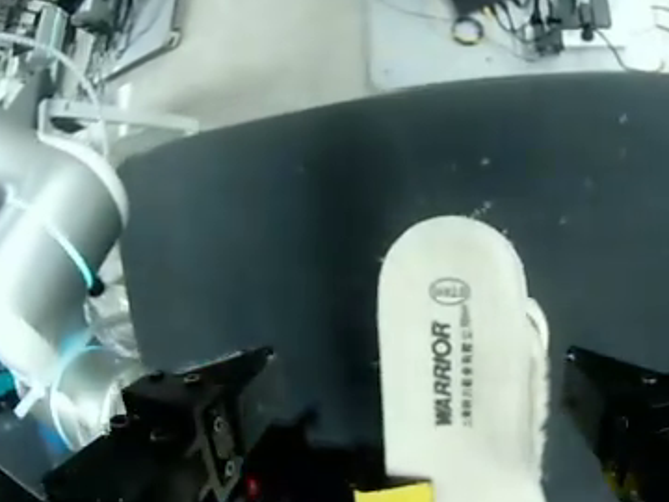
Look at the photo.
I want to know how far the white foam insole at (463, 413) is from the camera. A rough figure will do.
The white foam insole at (463, 413) is at a depth of 160 mm.

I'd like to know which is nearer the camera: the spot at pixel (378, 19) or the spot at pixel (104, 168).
Of the spot at pixel (378, 19) and the spot at pixel (104, 168), the lower depth value goes to the spot at pixel (104, 168).

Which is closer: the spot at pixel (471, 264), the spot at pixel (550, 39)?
Between the spot at pixel (471, 264) and the spot at pixel (550, 39), the one closer to the camera is the spot at pixel (471, 264).

